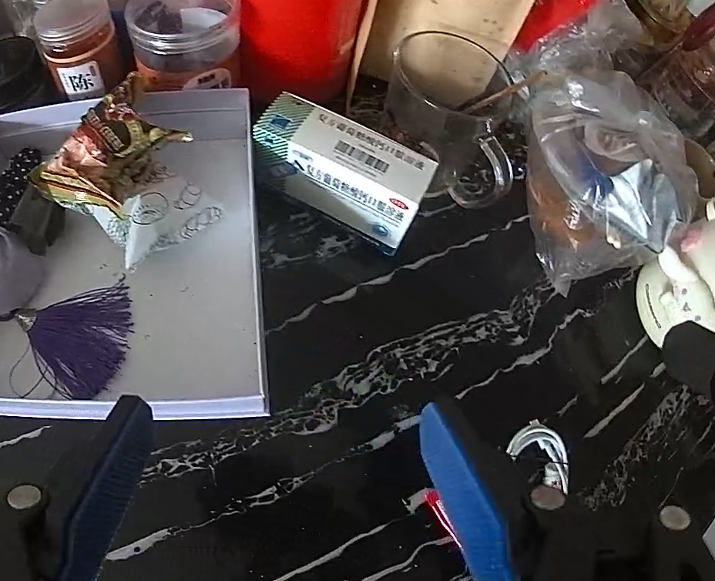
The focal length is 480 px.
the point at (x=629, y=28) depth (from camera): 0.302 meters.
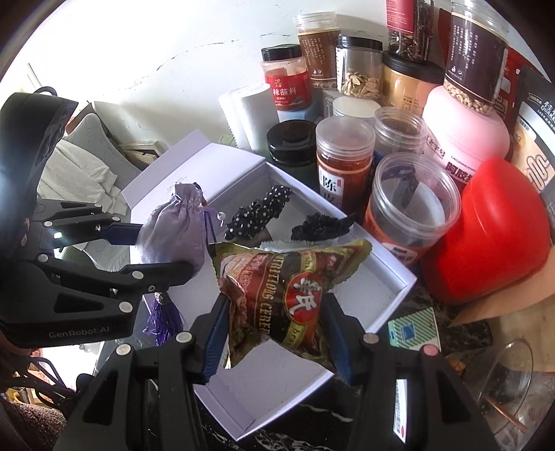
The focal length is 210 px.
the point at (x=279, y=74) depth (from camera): 0.237 meters.
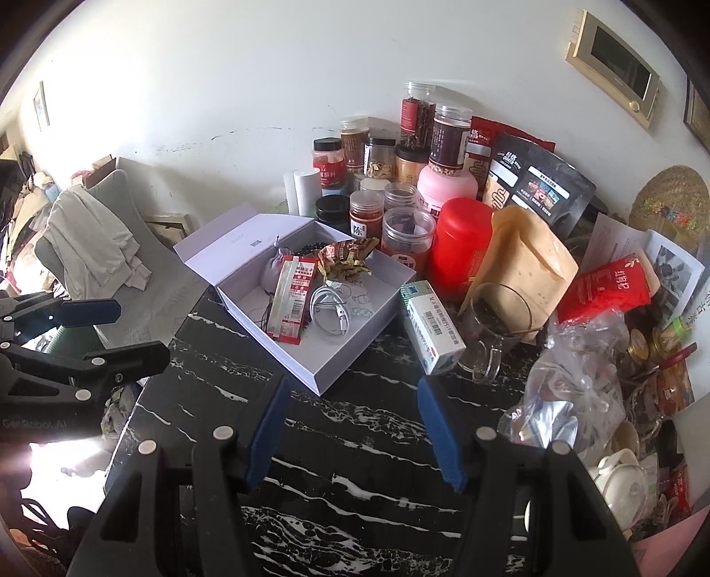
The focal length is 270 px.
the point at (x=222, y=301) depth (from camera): 0.426 meters.
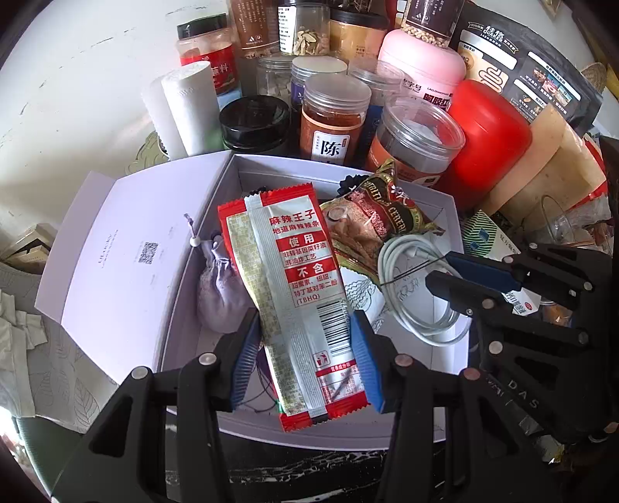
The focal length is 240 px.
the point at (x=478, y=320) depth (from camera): 0.093 meters.
